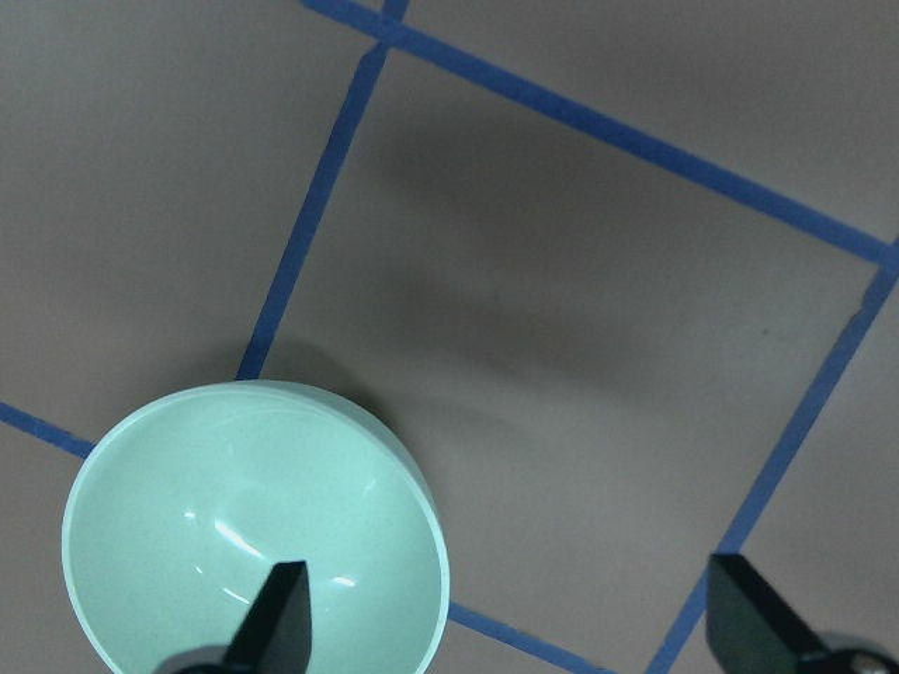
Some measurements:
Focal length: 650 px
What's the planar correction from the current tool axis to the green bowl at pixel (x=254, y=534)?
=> left by 10cm, then down by 5cm
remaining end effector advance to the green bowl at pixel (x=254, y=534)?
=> approximately 13cm
